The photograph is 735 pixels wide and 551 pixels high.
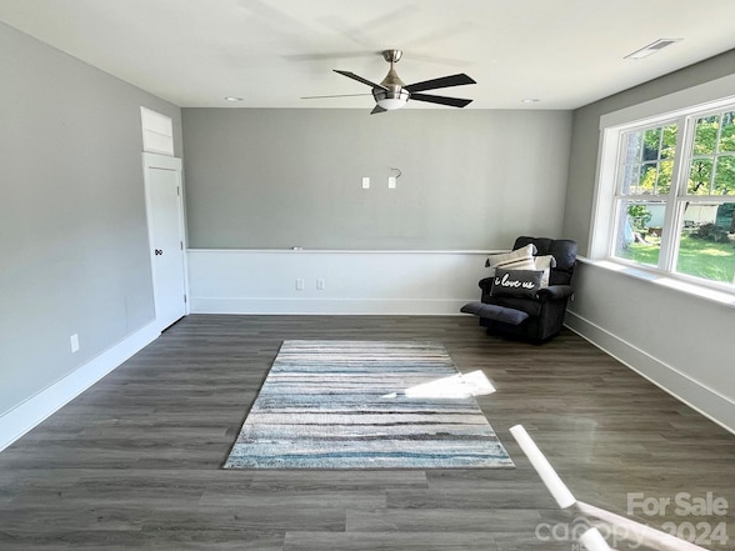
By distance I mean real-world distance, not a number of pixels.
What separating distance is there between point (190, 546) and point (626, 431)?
8.55 ft

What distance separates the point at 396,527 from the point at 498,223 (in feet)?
13.0

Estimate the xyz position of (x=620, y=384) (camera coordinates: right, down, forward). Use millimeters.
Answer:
(2057, 883, 3304)

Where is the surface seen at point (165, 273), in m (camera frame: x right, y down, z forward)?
(-2.25, -0.03, 4.34)

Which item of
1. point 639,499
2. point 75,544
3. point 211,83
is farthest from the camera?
point 211,83

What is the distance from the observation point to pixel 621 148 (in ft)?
13.6

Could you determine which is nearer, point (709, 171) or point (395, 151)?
point (709, 171)

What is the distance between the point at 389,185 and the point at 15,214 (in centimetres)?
360

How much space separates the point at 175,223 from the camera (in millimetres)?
4544

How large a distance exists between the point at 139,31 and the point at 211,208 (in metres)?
2.62

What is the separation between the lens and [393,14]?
85.2 inches

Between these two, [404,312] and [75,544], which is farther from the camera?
[404,312]

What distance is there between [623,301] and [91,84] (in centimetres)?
498

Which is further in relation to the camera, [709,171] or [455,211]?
[455,211]

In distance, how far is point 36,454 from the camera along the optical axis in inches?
89.3

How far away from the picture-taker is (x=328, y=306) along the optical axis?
5.06m

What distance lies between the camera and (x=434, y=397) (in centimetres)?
300

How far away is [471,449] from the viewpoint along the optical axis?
2390 mm

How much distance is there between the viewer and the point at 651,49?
2.70 metres

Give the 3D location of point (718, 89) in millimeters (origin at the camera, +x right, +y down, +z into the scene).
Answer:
(2443, -1301, 2802)

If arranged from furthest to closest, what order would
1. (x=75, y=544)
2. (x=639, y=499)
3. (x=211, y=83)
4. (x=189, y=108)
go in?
(x=189, y=108)
(x=211, y=83)
(x=639, y=499)
(x=75, y=544)

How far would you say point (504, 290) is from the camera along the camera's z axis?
4284mm

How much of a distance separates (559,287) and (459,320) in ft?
4.01
